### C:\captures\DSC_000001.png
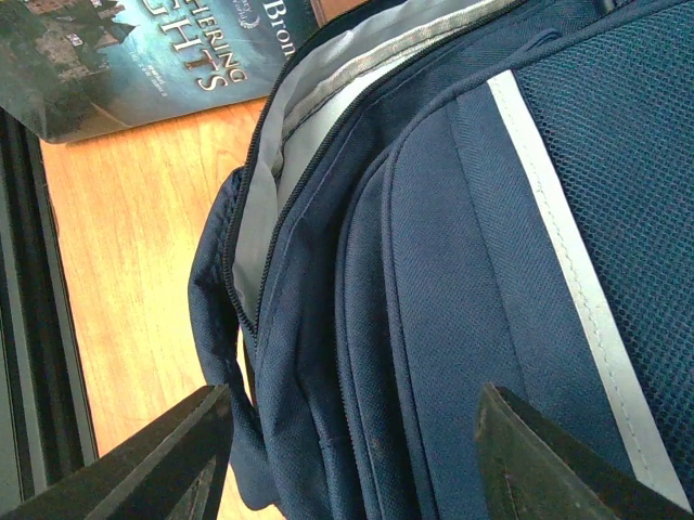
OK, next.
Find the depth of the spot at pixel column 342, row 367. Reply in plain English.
Looks like 0.153m.

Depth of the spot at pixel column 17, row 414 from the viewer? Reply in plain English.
0.258m or so.

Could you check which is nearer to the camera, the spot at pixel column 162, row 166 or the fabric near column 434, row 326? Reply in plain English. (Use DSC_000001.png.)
That would be the fabric near column 434, row 326.

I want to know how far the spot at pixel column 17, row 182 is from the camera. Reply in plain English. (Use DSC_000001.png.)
About 0.316m from the camera.

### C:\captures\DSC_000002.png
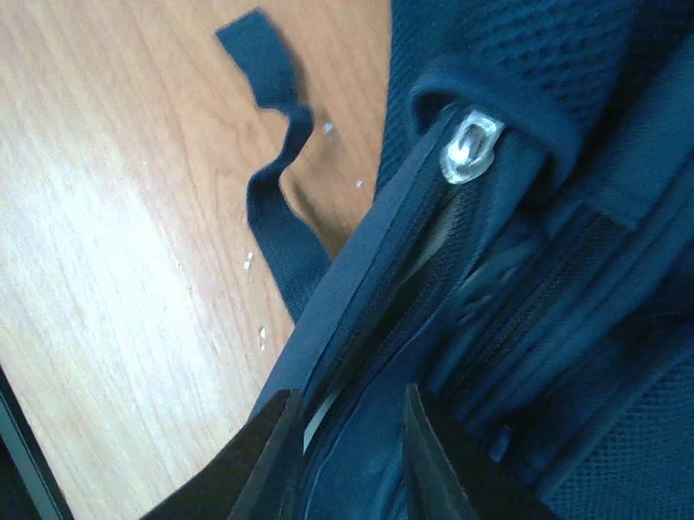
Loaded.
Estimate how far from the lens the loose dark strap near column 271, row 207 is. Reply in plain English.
Somewhere near 0.176m.

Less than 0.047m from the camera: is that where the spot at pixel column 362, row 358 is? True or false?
False.

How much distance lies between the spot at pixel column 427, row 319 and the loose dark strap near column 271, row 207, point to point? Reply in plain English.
approx 0.092m

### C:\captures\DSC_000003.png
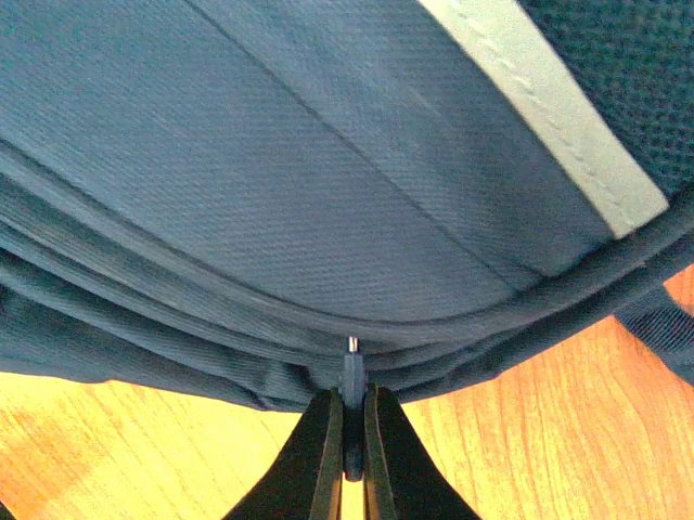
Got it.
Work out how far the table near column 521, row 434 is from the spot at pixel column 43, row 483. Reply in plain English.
Roughly 0.205m.

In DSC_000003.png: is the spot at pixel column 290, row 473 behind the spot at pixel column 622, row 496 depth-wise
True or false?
False.

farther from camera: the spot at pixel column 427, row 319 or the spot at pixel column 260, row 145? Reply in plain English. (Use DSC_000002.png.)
The farther one is the spot at pixel column 260, row 145.

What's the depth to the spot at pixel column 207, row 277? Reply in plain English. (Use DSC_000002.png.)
Maybe 0.202m.

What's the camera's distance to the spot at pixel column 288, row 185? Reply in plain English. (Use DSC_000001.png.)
Maybe 0.219m.

